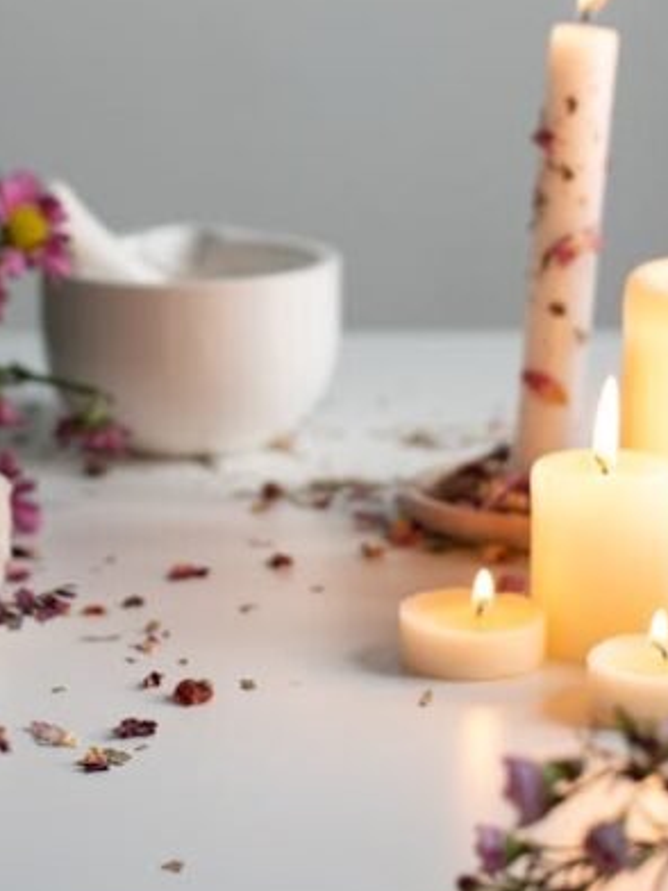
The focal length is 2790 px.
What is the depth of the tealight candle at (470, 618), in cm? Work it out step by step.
Opposite edges: (396, 625), (544, 625)
Actual size ≈ 5.8 cm
Size in pixels = 544 − 396 = 148 px
Depth = focal length × actual size ÷ size in pixels = 2790 × 5.8 ÷ 148 = 109.3 cm
